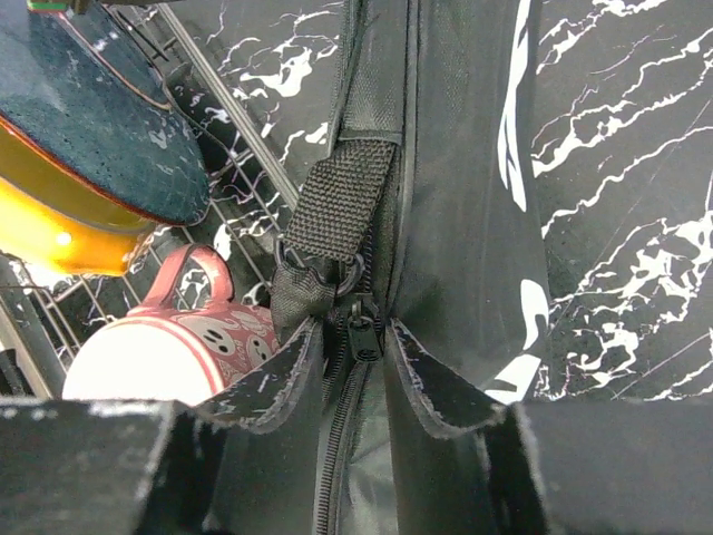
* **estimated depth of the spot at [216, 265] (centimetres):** 29.7
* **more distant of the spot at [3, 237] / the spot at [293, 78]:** spot at [293, 78]
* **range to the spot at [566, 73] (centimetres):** 29.8
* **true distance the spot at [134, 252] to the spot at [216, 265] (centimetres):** 5.1
